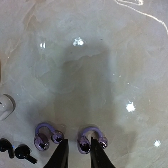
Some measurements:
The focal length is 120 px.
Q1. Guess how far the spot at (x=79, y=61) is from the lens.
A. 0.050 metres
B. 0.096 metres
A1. B.

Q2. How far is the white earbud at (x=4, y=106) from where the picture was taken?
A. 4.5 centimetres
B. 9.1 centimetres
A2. B.

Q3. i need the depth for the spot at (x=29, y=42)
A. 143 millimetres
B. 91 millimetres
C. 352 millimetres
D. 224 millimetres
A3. B.

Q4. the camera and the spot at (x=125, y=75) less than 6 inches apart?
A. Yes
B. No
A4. A.

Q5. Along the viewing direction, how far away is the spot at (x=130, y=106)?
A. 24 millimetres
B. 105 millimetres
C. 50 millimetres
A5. B.

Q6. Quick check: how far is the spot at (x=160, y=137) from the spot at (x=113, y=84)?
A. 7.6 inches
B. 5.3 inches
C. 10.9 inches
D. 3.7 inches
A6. D.

